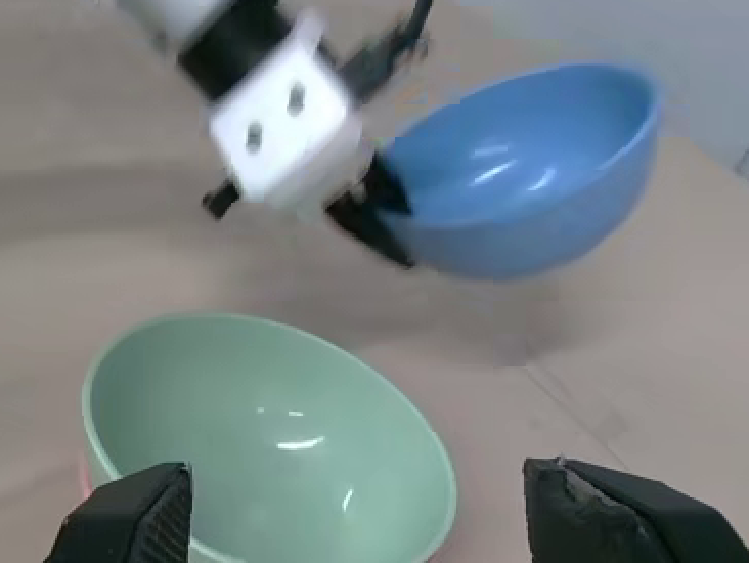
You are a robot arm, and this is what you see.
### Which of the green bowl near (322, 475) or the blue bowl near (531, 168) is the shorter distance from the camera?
the green bowl

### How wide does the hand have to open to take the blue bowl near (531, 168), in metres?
approximately 0.118 m

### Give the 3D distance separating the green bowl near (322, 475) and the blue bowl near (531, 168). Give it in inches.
approximately 7.6 in

